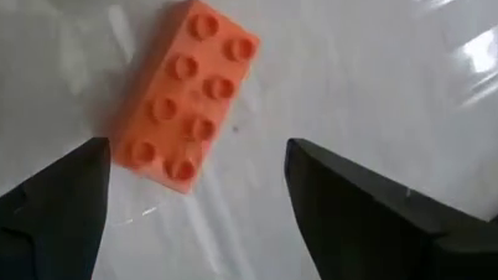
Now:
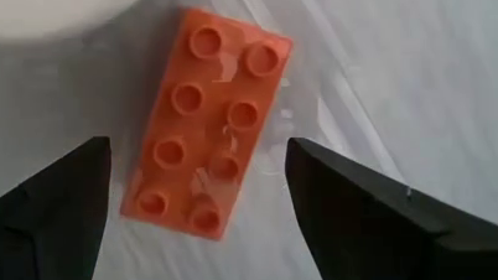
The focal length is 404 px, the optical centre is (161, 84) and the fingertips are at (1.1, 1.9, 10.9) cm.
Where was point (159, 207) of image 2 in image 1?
[149, 156]
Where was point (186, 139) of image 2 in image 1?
[180, 99]
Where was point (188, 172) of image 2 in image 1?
[177, 127]
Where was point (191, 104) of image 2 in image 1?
[188, 73]
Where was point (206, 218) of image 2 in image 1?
[183, 170]
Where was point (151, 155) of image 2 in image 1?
[150, 109]
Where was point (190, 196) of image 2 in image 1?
[174, 148]
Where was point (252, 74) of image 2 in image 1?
[234, 59]
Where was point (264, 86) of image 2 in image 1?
[240, 69]
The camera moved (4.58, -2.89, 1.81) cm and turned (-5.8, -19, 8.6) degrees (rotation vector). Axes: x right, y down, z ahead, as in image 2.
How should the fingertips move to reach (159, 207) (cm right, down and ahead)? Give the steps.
In image 1: (149, 156)
Lens distortion: small
Without the rotation = (149, 156) rotated by (5.8, 19, -8.6) degrees = (294, 107)
Shift in x = 294 - 159 = 135 px
Pixels from centre = 294 - 161 = 133 px
Depth = (focal length · move right - pixels from centre · move ahead) / shift = (404 · 4.58 - 133 · 1.81) / 135 = (1850.32 - 240.73) / 135 = 1609.59 / 135 = 11.9 cm
Right of the camera = (x - centre x) · depth / focal length = (159 - 161) · 11.9 / 404 = -0.1 cm
Down from the camera = (y - centre y) · depth / focal length = (207 - 84) · 11.9 / 404 = 3.6 cm
From the fingertips = (right, down, depth) - fingertips = (-0.1, 3.6, 11.9) - (1.1, 1.9, 10.9) = (-1.2, 1.7, 1.0) cm
Would closing now pinch that exact spot? no
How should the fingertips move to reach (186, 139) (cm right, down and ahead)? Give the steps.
In image 1: (180, 99)
Lens distortion: small
Without the rotation = (180, 99) rotated by (5.8, 19, -8.6) degrees = (320, 43)
Shift in x = 320 - 186 = 134 px
Pixels from centre = 320 - 161 = 159 px
Depth = (focal length · move right - pixels from centre · move ahead) / shift = (404 · 4.58 - 159 · 1.81) / 134 = (1850.32 - 287.79) / 134 = 1562.53 / 134 = 11.7 cm
Right of the camera = (x - centre x) · depth / focal length = (186 - 161) · 11.7 / 404 = 0.7 cm
Down from the camera = (y - centre y) · depth / focal length = (139 - 84) · 11.7 / 404 = 1.6 cm
From the fingertips = (right, down, depth) - fingertips = (0.7, 1.6, 11.7) - (1.1, 1.9, 10.9) = (-0.4, -0.3, 0.8) cm
Would closing now pinch that exact spot? maybe
